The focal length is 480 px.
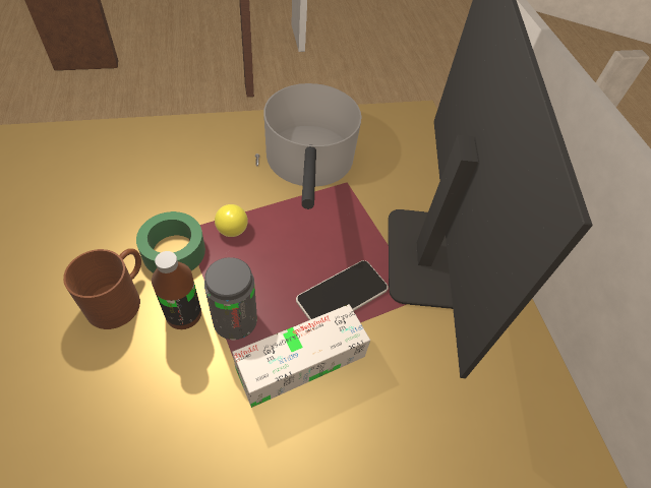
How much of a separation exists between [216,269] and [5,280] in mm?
412

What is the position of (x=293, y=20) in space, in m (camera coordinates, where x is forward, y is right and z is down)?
(2.667, -0.176, -1.229)

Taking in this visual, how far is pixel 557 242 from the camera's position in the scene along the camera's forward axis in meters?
0.45

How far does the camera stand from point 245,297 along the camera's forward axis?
712 mm

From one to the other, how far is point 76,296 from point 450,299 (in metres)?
0.61

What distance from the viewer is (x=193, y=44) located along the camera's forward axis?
8.449ft

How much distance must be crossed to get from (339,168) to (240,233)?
253mm

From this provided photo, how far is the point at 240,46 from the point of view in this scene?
259.7 centimetres

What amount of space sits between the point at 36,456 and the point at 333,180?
699mm

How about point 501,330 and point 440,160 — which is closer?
point 501,330

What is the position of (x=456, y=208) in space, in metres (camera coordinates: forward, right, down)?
(0.779, 0.210, -0.056)

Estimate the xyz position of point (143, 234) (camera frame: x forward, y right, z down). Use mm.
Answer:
(859, -322, -17)

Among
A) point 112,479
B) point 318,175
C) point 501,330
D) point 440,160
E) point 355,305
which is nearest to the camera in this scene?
point 501,330

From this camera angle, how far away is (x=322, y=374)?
2.542 feet

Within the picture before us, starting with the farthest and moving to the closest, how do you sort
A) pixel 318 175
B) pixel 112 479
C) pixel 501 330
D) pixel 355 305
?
1. pixel 318 175
2. pixel 355 305
3. pixel 112 479
4. pixel 501 330

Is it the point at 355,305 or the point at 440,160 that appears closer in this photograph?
the point at 355,305

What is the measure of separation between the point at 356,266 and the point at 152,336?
37.5 centimetres

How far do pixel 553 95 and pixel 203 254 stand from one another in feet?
2.33

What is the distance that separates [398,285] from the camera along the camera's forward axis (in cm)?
88.2

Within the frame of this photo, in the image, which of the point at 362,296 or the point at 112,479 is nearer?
the point at 112,479

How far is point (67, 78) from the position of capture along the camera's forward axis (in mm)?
2323

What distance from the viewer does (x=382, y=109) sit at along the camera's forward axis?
119.9 centimetres

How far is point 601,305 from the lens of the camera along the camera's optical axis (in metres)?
0.83
